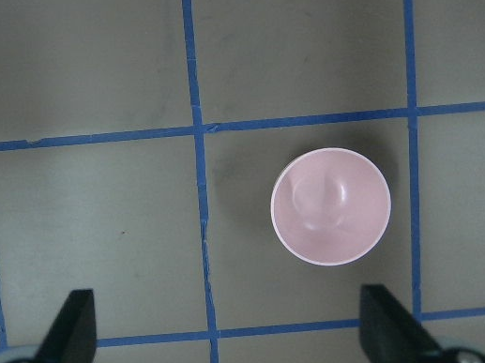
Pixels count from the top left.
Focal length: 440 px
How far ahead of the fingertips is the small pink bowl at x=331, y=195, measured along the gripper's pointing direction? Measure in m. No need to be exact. approx. 0.32 m
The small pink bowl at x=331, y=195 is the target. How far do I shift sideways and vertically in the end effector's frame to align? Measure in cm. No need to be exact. right 14 cm, then down 4 cm
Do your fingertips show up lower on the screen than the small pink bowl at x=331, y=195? yes
